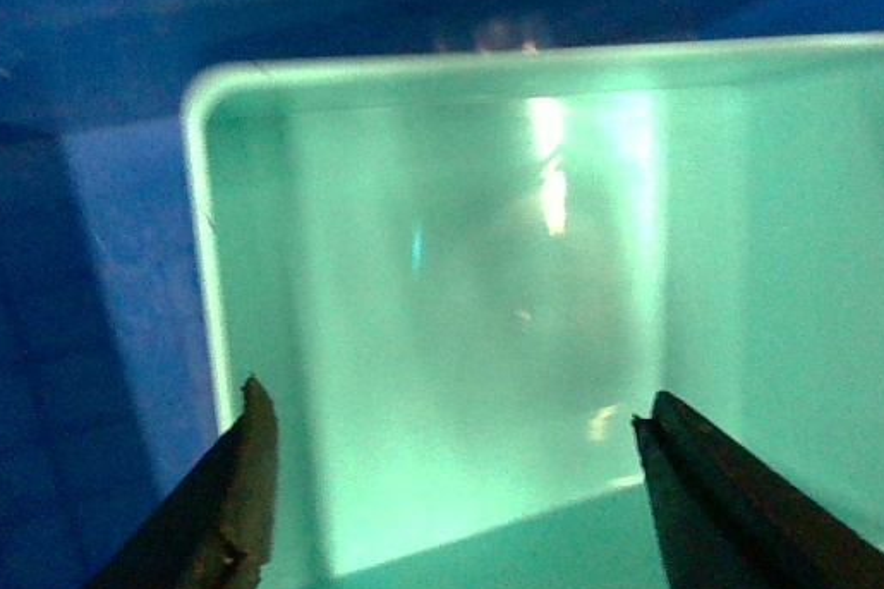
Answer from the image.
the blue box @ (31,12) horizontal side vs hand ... left
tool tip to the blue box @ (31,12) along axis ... 4 in
